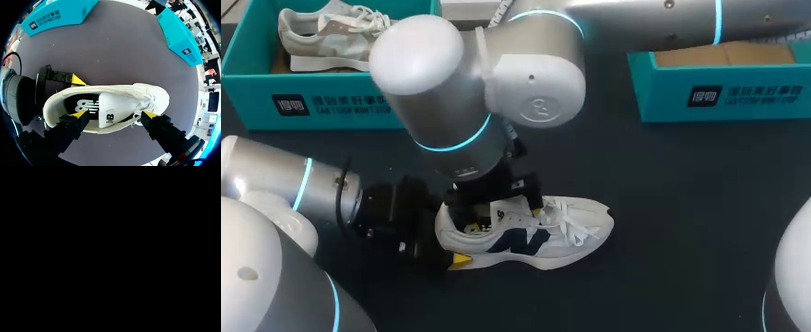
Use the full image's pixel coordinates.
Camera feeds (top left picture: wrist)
Measured from the camera, the closer of the dark insole seen at <84, 104> and the surface at <91, 136> is the dark insole seen at <84, 104>.
Relative to the surface at <76, 120>, the surface at <113, 73> is further back by 12.4 centimeters.
The z-distance from the camera to the surface at <98, 31> is 20.5 centimeters.
The distance between the lens and the surface at <75, 42> is 19.0 centimeters.
The depth of the surface at <100, 78> is 19.2 centimeters.
From the look of it, the surface at <74, 76> is 14.3 centimeters from the camera.
The distance of the dark insole seen at <84, 104> from the surface at <74, 76> is about 6.1 centimeters.
